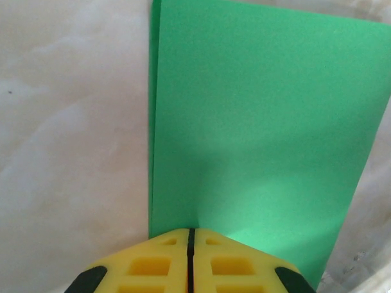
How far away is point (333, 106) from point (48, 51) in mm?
96

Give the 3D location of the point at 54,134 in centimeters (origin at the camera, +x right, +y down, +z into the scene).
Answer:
(-3.6, -0.3, 6.3)

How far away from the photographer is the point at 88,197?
72 millimetres

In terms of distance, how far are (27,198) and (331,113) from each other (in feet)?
0.351

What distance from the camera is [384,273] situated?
0.180 meters

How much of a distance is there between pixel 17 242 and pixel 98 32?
60 mm

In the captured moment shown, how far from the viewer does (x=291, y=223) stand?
113 millimetres

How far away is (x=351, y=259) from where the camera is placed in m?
0.152

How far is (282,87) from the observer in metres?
0.085

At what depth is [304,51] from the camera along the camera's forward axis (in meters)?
0.084

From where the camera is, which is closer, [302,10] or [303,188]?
[302,10]

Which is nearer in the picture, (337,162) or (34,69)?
(34,69)

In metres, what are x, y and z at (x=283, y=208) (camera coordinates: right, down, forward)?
(0.037, 0.026, 0.107)

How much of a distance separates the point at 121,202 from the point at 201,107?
3.8 centimetres

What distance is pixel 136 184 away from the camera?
0.077 m

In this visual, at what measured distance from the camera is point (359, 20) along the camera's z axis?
90 mm

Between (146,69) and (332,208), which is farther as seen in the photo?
(332,208)
